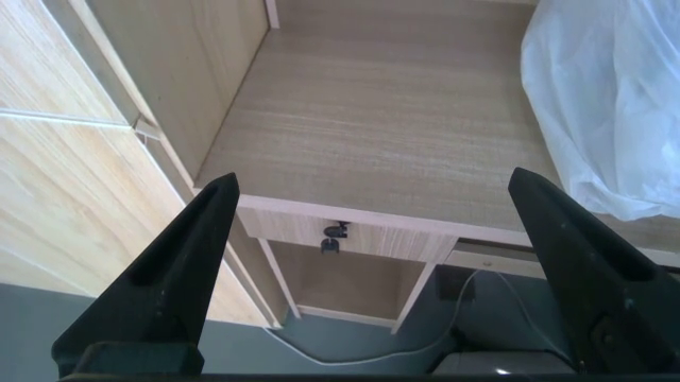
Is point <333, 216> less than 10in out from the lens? no
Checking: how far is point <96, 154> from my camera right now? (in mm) 328mm
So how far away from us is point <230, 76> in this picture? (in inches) 17in
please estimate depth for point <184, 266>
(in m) 0.09m
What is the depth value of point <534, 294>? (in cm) 100cm
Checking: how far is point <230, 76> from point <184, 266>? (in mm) 405mm
